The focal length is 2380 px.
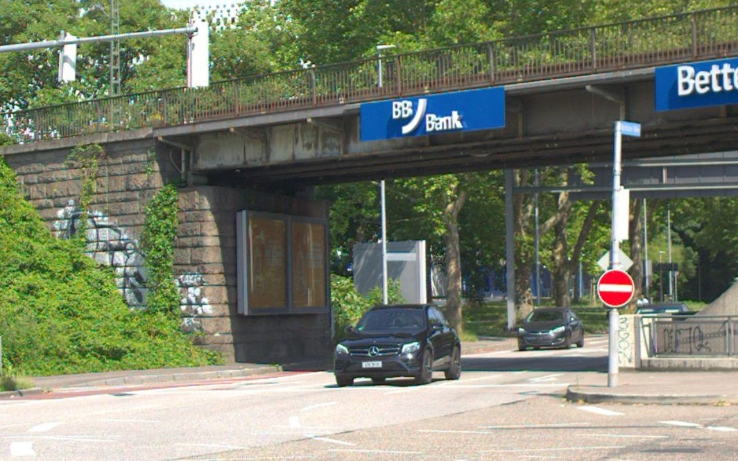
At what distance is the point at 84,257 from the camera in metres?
65.0

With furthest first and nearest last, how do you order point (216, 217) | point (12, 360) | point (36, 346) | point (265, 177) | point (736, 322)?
1. point (265, 177)
2. point (216, 217)
3. point (36, 346)
4. point (12, 360)
5. point (736, 322)

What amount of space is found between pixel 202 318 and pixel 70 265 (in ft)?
14.0

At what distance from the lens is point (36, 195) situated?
6688 cm

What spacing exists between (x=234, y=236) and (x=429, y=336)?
16.3m

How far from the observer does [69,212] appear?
223 ft

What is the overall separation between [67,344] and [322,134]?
8.38 meters

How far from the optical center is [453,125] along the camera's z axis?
54.7 meters

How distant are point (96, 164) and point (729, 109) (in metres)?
22.7

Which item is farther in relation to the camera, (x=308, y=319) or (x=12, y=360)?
(x=308, y=319)

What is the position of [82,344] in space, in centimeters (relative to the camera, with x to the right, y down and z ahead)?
(-712, 282, 5893)

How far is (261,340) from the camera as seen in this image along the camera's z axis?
64.4 meters

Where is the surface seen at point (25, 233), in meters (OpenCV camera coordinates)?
(-9.40, 0.09, 64.77)

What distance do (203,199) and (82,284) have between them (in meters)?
4.04

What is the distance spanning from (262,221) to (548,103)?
39.8ft

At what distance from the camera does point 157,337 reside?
6052 centimetres

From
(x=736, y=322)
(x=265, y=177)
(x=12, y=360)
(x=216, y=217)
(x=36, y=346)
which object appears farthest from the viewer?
(x=265, y=177)

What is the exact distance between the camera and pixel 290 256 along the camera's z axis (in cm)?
6605

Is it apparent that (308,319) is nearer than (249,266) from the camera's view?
No

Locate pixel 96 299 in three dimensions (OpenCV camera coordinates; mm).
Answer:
(-7272, 1831, 63308)

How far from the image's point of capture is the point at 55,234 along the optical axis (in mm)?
66428

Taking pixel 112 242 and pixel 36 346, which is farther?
pixel 112 242

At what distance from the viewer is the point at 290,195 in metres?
67.1
